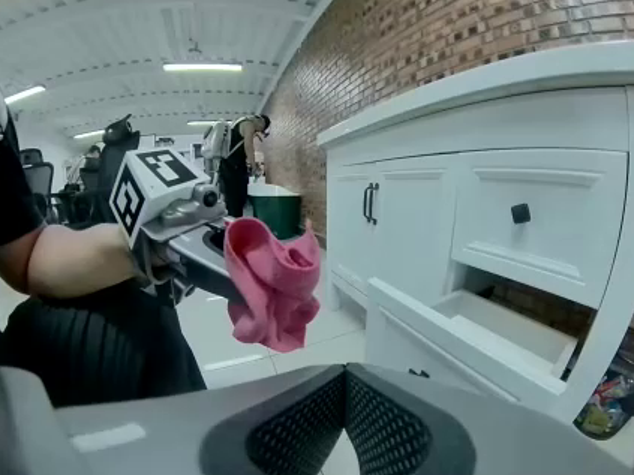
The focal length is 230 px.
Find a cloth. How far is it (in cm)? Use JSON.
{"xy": [275, 274], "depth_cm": 15.9}
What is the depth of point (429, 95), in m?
0.388
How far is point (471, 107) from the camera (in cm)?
35.3
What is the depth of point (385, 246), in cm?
65.1
